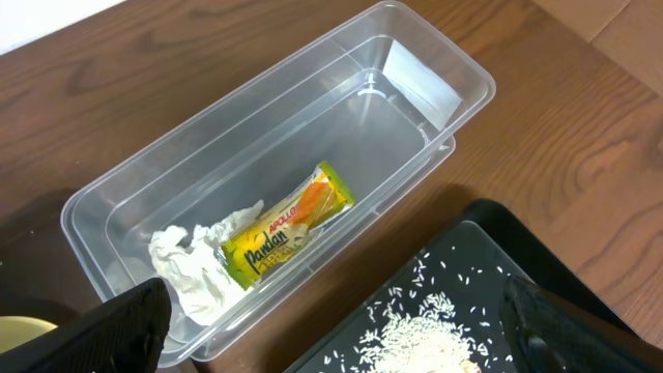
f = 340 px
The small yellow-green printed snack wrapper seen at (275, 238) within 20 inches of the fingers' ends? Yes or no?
yes
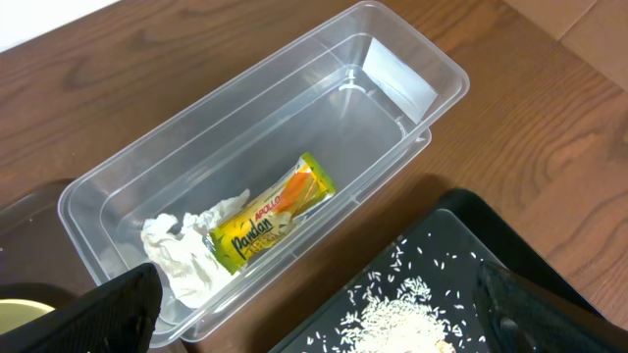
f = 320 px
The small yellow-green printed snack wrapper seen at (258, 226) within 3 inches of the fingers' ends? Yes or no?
no
